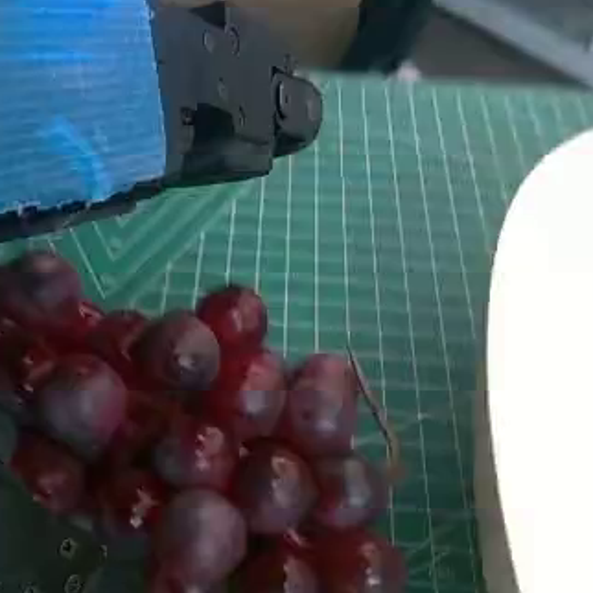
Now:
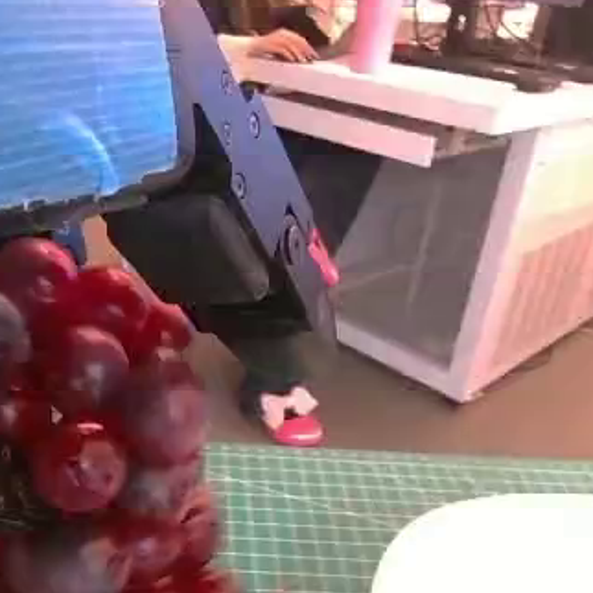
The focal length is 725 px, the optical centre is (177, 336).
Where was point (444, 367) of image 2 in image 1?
[582, 47]
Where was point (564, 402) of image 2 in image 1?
out of view
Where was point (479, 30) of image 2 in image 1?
out of view
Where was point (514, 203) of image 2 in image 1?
out of view
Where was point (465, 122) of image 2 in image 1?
out of view
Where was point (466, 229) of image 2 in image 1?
out of view
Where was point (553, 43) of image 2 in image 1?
out of view
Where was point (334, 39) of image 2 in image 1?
out of view
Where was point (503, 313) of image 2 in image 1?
out of view
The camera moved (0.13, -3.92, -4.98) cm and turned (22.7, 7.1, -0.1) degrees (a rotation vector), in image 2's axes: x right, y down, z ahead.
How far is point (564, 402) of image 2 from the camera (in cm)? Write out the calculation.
In image 1: out of view, so can't triangulate
Depth ≈ 200.9 cm
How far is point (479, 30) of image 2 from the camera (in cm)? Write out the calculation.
In image 1: out of view, so can't triangulate
Depth ≈ 197.7 cm
